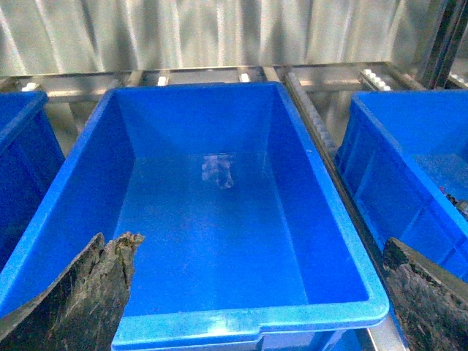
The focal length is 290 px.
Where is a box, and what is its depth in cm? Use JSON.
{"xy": [248, 322], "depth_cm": 23.4}
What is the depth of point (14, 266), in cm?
27.4
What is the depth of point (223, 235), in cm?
53.3
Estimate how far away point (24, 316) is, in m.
0.064
